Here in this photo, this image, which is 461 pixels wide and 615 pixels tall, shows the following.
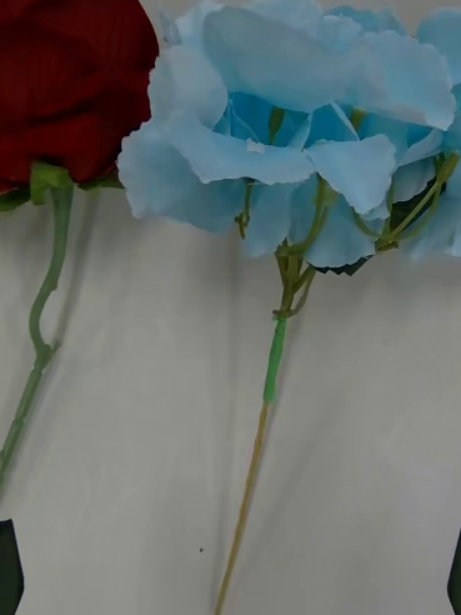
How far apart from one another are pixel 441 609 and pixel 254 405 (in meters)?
0.146

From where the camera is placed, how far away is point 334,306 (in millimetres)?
217

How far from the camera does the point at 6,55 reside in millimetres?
153

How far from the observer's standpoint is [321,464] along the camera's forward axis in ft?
0.777

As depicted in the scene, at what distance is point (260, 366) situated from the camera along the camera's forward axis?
0.747 feet

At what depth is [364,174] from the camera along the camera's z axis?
10.8 centimetres

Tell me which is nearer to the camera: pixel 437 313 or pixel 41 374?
pixel 437 313

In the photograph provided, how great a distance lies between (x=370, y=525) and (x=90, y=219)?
199 millimetres

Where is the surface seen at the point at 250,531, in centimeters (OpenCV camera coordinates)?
(1.0, 11.4, 25.1)

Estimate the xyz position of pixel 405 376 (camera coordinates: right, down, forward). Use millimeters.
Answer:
(79, 31, 221)

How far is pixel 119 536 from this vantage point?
261 millimetres

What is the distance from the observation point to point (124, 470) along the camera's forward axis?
250 mm

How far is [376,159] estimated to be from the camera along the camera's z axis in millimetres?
109

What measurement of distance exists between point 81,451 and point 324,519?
0.126m

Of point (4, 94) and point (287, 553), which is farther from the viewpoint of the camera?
point (287, 553)

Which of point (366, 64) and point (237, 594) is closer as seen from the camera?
point (366, 64)

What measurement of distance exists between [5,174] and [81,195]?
0.154ft

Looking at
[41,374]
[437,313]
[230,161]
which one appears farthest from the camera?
[41,374]

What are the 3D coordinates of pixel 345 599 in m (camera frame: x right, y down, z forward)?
(0.060, 0.151, 0.254)

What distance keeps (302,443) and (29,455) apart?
0.140 metres

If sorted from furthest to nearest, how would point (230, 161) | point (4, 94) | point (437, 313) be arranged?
point (437, 313) > point (4, 94) > point (230, 161)

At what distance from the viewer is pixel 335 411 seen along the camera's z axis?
0.229 metres
